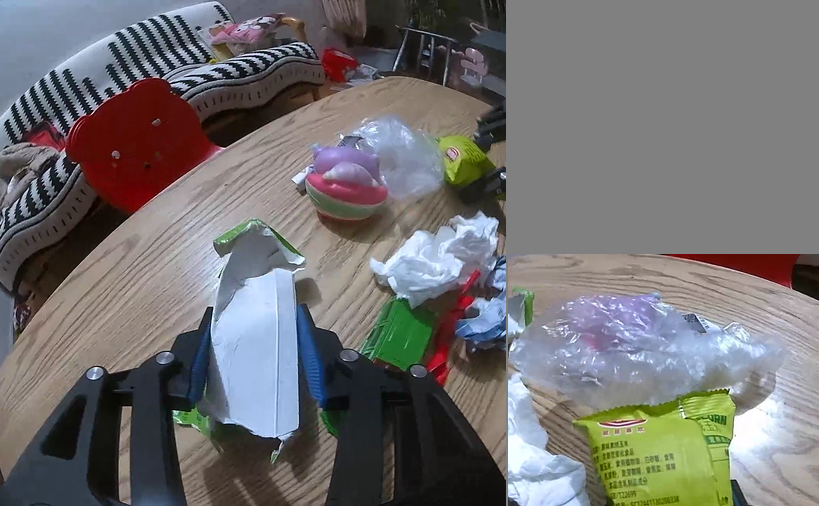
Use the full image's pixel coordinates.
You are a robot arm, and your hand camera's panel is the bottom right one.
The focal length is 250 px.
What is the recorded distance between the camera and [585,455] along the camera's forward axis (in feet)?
0.448

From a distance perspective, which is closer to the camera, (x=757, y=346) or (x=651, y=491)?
(x=651, y=491)

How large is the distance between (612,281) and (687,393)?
0.199 metres

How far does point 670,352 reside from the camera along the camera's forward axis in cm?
12.3

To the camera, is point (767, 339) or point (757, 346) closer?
point (757, 346)

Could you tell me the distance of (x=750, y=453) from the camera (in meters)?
0.132

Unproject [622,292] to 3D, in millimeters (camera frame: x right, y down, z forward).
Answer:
(-41, -91, 243)

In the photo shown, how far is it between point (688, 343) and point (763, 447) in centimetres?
7.3

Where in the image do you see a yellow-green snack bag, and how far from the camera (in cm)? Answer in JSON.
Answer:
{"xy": [663, 482], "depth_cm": 8.3}

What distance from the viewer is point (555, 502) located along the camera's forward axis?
0.106 m

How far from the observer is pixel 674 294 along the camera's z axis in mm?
234

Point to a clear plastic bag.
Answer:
[635, 348]

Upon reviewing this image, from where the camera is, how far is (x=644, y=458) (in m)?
0.087

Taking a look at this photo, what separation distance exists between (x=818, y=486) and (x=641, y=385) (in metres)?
0.116

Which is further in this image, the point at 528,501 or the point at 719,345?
the point at 719,345

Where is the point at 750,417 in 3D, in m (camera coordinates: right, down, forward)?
(0.054, 0.022, 0.146)

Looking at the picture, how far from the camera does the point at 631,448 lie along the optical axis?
9.0 centimetres

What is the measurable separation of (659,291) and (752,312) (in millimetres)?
92

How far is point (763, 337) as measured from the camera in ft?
0.630
